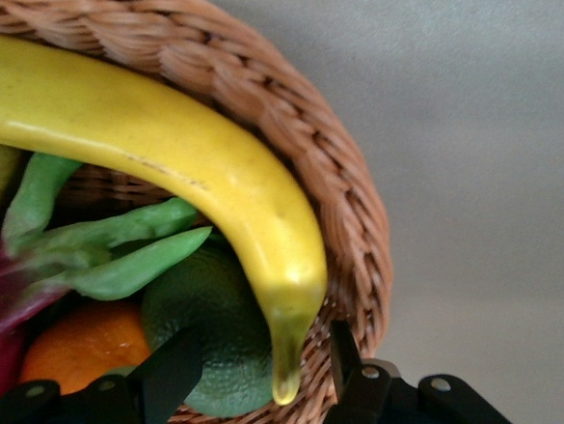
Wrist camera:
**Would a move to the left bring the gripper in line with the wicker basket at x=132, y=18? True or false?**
true

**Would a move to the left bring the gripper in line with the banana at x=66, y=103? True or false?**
true

